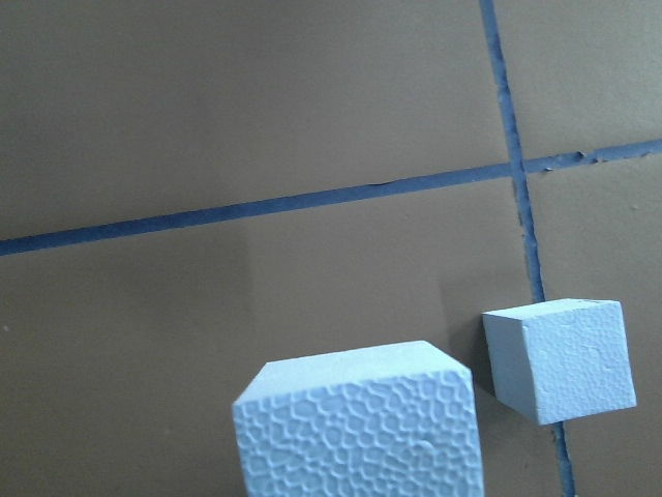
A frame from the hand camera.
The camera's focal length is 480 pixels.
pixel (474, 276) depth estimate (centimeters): 33.3
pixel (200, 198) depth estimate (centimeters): 32.3
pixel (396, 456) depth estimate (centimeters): 15.8
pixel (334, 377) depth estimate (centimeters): 16.8
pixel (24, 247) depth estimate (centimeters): 31.3
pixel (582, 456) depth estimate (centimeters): 33.1
